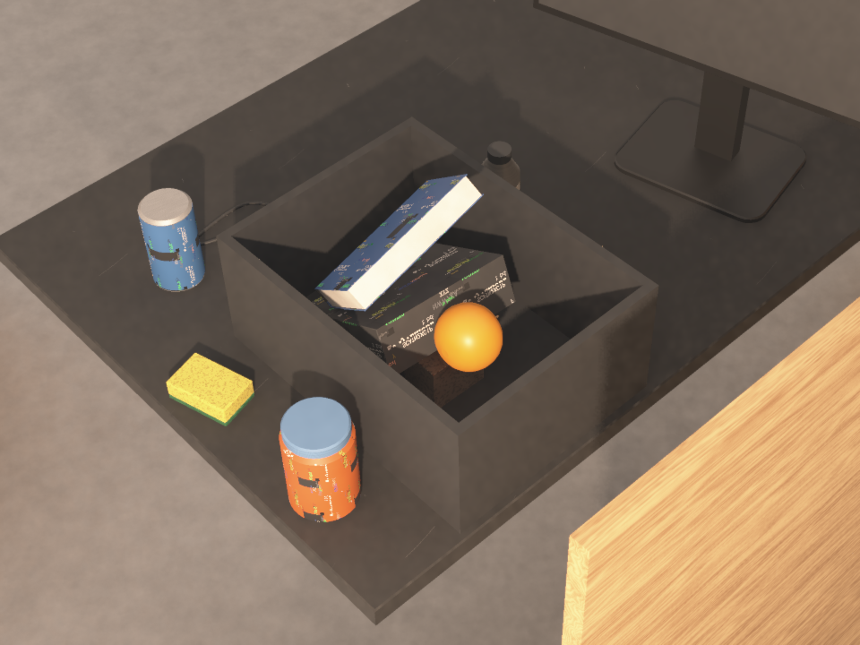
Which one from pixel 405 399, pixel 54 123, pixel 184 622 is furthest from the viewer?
pixel 54 123

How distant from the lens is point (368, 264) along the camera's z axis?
1.591 meters

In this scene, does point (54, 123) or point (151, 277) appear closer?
point (151, 277)

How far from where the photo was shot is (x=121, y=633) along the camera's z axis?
2.534m

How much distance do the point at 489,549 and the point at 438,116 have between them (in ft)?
2.901

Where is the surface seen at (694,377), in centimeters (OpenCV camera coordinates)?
(51.4, 10.7, 288.5)

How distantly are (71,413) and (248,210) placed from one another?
1.060 meters

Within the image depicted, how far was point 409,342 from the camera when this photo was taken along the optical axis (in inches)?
64.28

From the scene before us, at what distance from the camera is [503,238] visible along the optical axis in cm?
178.6

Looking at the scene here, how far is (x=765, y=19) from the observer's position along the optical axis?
1.797 m

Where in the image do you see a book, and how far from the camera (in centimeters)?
(398, 243), 158.7 centimeters

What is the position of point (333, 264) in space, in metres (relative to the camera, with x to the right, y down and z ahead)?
(-0.120, -0.072, 1.854)

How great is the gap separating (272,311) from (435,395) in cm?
20.9

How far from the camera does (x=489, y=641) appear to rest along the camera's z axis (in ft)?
8.214

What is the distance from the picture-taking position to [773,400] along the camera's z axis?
1.174 metres

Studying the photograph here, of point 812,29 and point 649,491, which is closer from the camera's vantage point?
point 649,491

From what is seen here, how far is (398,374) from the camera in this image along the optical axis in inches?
60.61

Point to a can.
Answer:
[172,239]

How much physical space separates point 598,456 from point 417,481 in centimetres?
118.8
